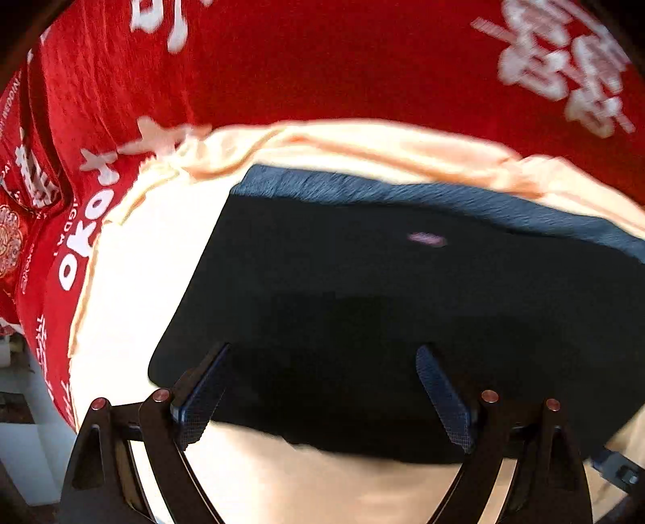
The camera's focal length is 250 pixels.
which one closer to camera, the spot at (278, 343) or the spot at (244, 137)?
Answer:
The spot at (278, 343)
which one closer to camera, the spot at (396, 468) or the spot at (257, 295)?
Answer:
The spot at (396, 468)
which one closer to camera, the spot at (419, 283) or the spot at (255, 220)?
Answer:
The spot at (419, 283)
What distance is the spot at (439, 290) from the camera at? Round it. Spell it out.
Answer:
Fourteen centimetres
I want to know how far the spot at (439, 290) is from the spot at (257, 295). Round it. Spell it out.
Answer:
Eleven centimetres
